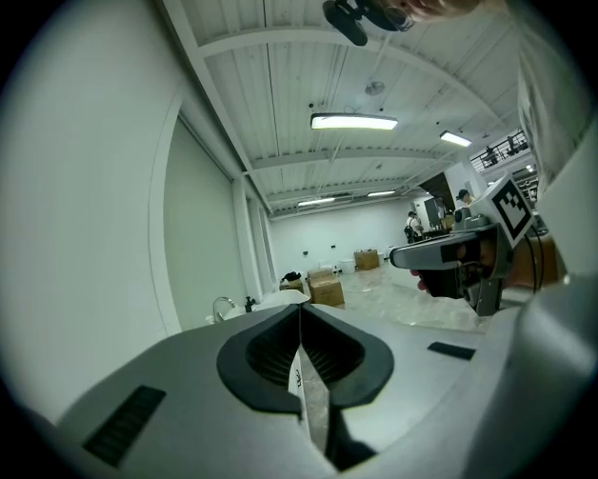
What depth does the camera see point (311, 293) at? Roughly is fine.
116 in
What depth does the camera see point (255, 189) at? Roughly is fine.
131 in
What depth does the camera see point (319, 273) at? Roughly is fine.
129 in
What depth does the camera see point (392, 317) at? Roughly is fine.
68 in
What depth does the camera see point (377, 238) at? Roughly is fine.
210 in
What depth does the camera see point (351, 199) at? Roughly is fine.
200 in
